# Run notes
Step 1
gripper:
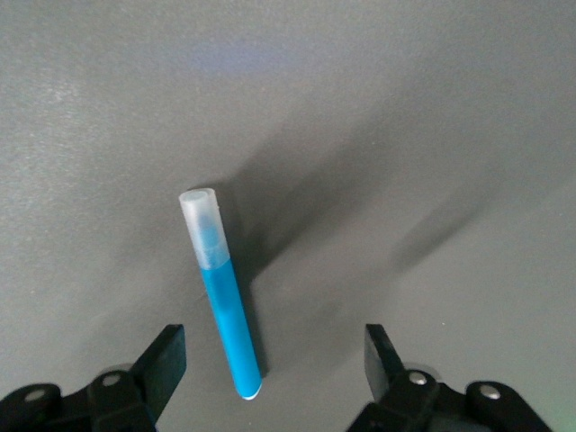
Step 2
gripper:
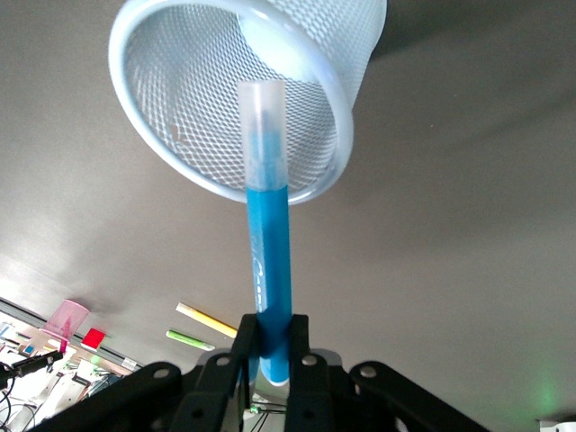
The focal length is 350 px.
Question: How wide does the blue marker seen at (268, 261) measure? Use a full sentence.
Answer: The breadth of the blue marker seen at (268, 261) is about 1.5 centimetres.

